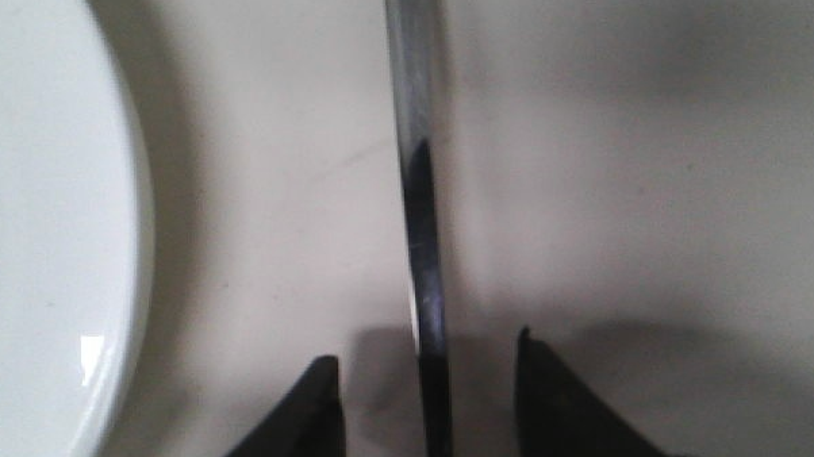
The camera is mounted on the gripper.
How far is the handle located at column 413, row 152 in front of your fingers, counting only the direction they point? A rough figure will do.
3 centimetres

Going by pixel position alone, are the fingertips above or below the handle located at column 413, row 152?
below

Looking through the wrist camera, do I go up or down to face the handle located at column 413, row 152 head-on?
up

